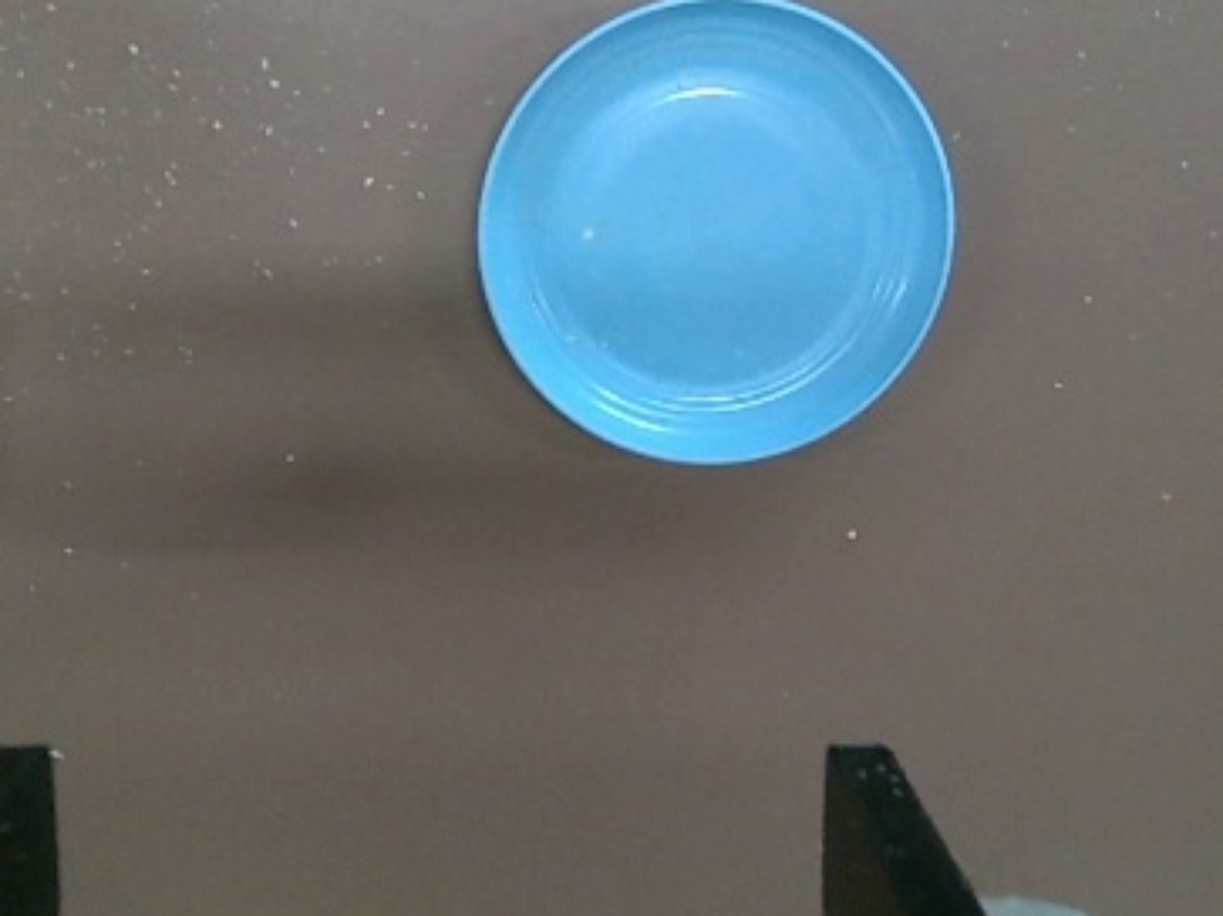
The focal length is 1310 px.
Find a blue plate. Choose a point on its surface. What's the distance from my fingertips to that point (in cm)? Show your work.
Where the fingertips would meet: at (445, 774), depth ≈ 16.4 cm
Blue plate: at (715, 227), depth ≈ 55.6 cm
Ahead = object depth - fingertip depth = 55.6 - 16.4 = 39.2 cm
Right of the fingertips ≈ 9.0 cm
Down from the fingertips ≈ -8.5 cm
Straight-line distance = sqrt(ahead^2 + right^2 + down^2) = sqrt(39.2^2 + 9.0^2 + (-8.5)^2) = 41.1 cm
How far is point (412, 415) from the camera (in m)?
0.576
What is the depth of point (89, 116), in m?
0.545
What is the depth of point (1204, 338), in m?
0.581
